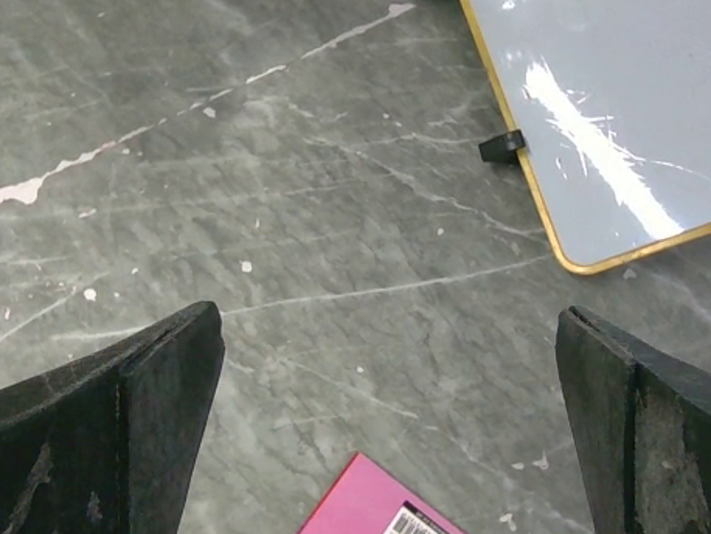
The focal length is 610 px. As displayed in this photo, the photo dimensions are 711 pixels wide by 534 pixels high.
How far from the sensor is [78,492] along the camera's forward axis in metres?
0.087

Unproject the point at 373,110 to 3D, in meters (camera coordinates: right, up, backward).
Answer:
(0.013, 0.112, -0.434)

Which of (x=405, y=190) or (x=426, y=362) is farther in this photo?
(x=405, y=190)

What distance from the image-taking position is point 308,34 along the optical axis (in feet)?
1.458

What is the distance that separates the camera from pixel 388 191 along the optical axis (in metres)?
0.421

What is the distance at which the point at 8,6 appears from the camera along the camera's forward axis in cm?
42.9

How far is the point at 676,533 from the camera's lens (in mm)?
85

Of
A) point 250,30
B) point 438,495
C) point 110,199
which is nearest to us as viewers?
point 438,495

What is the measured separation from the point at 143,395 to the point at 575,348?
0.290ft

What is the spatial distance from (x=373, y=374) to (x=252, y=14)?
27.1 centimetres

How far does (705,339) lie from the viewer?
415 mm

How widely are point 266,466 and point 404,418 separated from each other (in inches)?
3.45

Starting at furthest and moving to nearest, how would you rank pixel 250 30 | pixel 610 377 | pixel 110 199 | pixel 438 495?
pixel 250 30
pixel 110 199
pixel 438 495
pixel 610 377

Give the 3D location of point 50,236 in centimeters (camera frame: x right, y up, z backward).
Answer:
(-18.8, 1.9, -39.5)

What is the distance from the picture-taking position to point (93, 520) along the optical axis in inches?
3.60

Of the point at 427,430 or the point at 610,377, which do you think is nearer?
the point at 610,377

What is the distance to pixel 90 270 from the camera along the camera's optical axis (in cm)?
39.2

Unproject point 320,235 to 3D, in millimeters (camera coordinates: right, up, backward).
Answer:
(-22, 21, -409)

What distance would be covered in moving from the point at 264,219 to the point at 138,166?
8.9 centimetres

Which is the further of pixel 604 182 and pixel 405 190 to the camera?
pixel 405 190

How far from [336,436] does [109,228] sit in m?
0.193

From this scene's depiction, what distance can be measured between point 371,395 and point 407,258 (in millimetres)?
92

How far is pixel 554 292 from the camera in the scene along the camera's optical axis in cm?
41.4
